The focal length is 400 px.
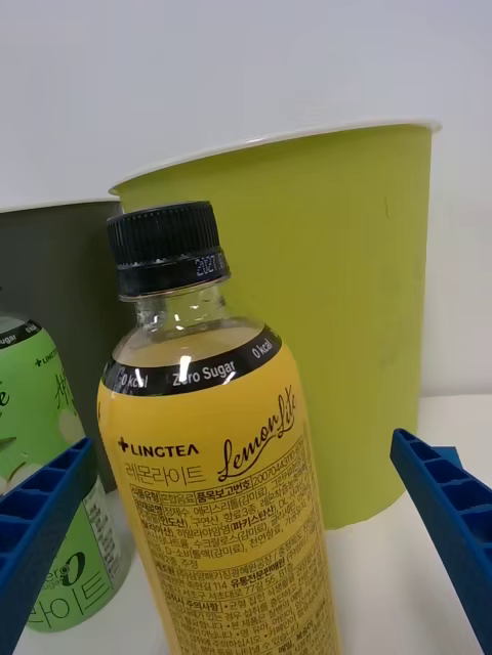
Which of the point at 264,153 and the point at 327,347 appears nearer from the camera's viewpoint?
the point at 264,153

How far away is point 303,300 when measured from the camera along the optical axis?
0.202 meters

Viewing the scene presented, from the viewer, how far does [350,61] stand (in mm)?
316

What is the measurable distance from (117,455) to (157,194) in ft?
0.435

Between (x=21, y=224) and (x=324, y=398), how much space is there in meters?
0.209

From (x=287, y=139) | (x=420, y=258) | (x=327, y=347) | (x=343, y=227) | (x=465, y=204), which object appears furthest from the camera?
(x=465, y=204)

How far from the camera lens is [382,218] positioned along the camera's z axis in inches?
7.75

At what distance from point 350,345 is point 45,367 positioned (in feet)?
0.515

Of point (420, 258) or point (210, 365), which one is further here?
point (420, 258)

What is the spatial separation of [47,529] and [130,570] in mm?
174

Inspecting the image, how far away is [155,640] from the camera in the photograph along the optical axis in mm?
206

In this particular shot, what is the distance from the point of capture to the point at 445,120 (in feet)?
1.038

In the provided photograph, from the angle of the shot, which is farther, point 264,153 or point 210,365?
point 264,153

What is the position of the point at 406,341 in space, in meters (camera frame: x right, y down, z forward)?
(0.096, 0.008, 0.238)

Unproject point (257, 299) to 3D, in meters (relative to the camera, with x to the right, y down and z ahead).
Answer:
(0.007, -0.015, 0.204)

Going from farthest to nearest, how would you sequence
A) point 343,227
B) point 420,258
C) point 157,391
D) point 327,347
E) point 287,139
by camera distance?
point 420,258
point 327,347
point 343,227
point 287,139
point 157,391

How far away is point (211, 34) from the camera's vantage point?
328mm

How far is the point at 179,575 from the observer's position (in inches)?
4.38

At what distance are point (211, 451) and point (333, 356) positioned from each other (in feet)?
0.429

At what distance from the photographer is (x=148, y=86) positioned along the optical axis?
1.155ft

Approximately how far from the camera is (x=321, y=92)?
327 millimetres

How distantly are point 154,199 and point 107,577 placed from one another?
21.3cm

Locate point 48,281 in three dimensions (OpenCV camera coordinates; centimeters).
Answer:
(-12.6, -3.0, 25.8)
